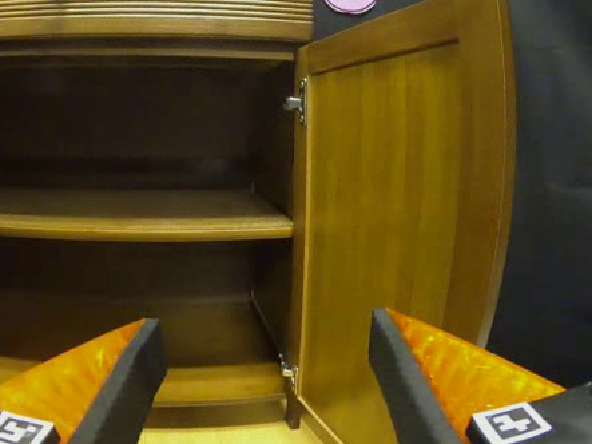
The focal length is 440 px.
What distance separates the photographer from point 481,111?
77 mm

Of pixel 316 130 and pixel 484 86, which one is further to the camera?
pixel 316 130

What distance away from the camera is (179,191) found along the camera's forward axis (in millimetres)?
246

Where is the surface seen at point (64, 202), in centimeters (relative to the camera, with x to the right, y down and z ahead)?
(-11.8, -0.7, 19.7)

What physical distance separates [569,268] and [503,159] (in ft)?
1.14

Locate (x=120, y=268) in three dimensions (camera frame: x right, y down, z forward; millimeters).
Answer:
(-122, 41, 284)

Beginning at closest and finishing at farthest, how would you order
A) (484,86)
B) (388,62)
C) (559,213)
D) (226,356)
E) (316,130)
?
(484,86), (388,62), (316,130), (226,356), (559,213)

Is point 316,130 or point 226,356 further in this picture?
point 226,356

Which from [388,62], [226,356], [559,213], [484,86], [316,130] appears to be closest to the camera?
[484,86]

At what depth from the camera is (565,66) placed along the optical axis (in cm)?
31.6

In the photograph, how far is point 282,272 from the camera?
0.683ft

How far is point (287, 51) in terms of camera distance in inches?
6.09

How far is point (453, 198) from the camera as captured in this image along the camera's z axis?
90mm

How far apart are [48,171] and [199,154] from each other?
0.11 metres

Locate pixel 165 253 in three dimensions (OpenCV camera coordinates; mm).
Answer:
(-91, 27, 290)

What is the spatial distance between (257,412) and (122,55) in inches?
8.66

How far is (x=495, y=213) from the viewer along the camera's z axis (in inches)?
3.08

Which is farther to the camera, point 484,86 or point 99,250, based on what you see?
point 99,250

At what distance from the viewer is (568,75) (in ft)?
1.04

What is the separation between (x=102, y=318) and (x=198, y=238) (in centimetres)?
14.7

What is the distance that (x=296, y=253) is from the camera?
18.2 centimetres

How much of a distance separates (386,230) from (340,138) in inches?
1.56

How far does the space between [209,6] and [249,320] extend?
0.725 feet
